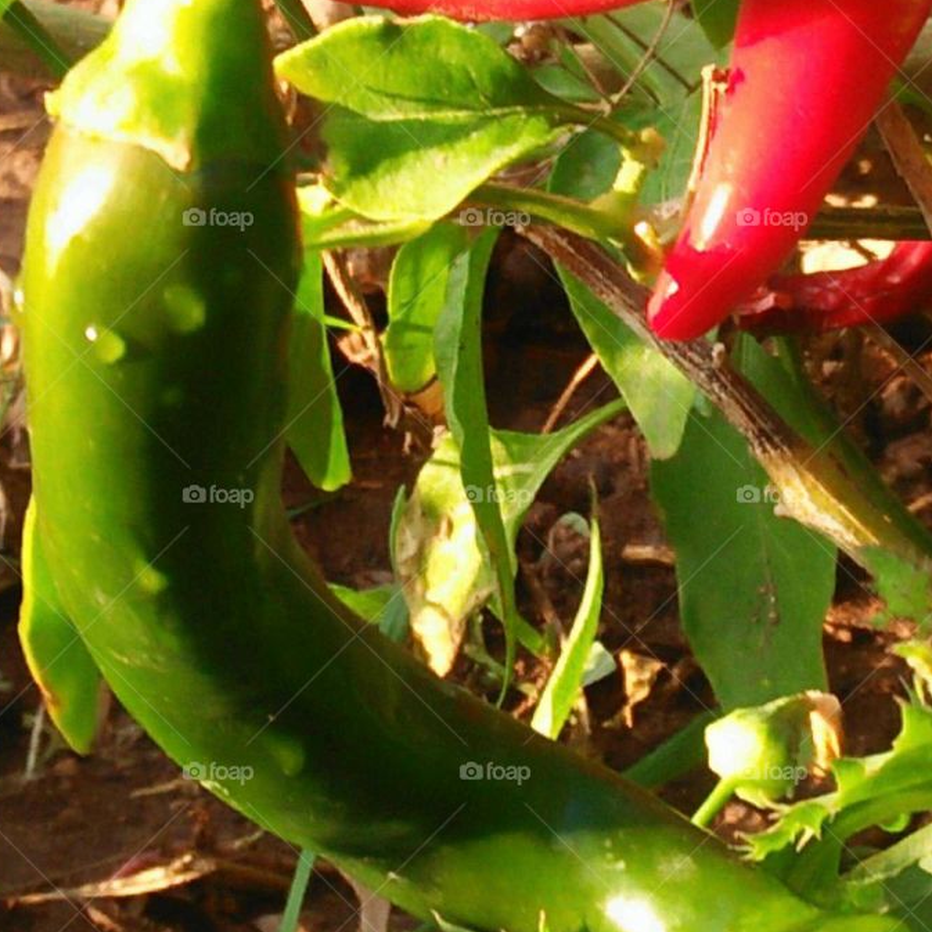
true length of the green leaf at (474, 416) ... 77 mm
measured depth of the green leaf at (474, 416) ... 533 mm
